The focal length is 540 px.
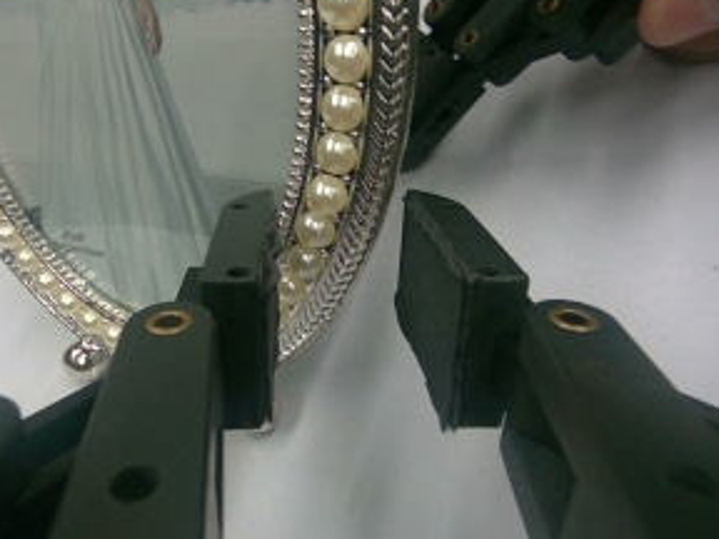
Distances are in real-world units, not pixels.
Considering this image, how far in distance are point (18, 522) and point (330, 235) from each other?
0.065 metres

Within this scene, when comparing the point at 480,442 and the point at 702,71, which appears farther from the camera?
the point at 702,71

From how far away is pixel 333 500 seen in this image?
12.8cm

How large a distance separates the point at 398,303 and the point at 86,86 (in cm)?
9.1

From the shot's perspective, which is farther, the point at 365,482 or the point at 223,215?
the point at 365,482

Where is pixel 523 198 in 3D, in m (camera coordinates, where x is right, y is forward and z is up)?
(0.052, 0.179, 0.023)

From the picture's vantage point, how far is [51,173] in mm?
140

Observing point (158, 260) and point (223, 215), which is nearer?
point (223, 215)

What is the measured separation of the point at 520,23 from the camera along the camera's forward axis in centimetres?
15.1

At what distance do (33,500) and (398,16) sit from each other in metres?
0.085

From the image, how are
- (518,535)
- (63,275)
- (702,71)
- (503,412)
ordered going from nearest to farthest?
(503,412) → (518,535) → (63,275) → (702,71)

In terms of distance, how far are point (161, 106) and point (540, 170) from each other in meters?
0.125

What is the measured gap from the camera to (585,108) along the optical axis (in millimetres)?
203

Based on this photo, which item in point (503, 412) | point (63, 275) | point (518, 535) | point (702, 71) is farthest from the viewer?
point (702, 71)

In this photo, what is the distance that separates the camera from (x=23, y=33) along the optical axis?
0.402ft

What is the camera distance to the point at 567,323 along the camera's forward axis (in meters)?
0.079

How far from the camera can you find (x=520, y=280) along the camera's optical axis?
0.260 ft

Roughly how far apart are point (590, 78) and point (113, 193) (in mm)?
178

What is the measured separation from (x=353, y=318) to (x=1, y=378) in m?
0.110

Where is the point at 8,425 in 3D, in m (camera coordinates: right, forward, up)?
(-0.039, 0.056, -0.017)

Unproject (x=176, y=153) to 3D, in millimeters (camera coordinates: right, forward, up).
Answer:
(-43, 122, 27)

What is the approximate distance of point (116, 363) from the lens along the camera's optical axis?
0.065m

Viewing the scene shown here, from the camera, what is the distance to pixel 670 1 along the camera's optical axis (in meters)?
0.140
